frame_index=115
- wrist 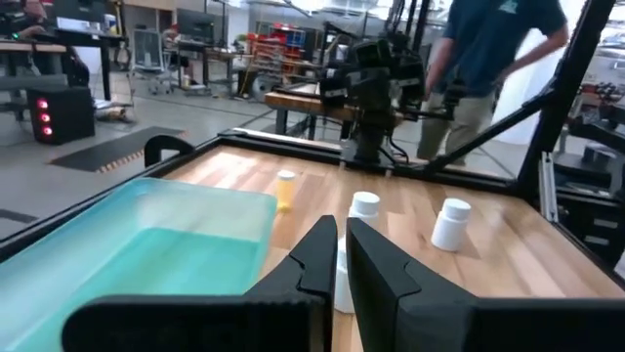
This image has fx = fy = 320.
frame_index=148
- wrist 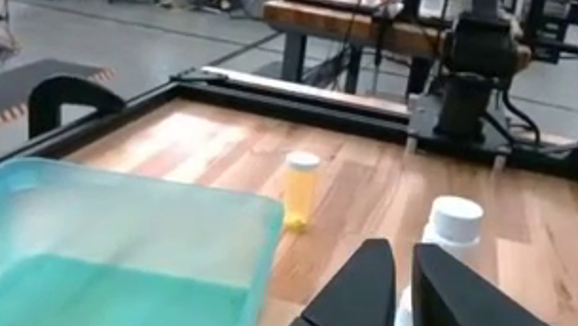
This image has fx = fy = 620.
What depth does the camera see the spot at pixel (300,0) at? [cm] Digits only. 194
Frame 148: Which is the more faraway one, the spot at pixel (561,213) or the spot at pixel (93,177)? spot at pixel (561,213)
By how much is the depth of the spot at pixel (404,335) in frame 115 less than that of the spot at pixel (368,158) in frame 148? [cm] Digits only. 64
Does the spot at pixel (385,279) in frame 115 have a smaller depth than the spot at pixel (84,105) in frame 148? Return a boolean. true
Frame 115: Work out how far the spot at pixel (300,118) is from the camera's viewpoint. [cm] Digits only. 240
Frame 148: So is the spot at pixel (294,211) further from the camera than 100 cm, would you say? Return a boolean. false
